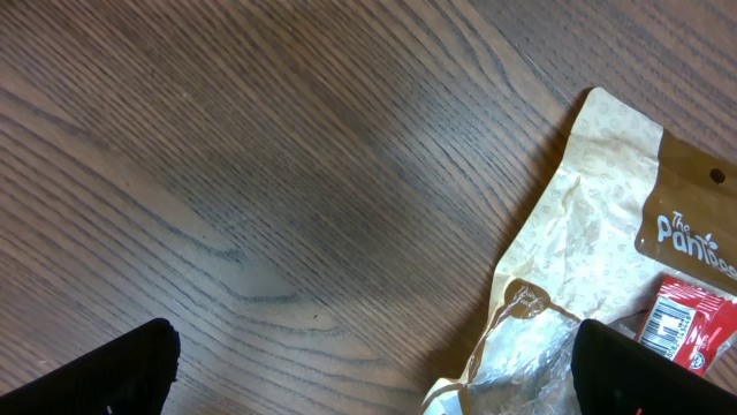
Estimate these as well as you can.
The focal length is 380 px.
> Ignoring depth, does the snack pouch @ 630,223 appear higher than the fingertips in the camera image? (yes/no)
yes
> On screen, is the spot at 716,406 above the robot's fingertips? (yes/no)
no
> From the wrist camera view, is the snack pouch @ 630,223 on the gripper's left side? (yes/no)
no
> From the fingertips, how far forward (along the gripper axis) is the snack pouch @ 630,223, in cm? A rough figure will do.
8 centimeters
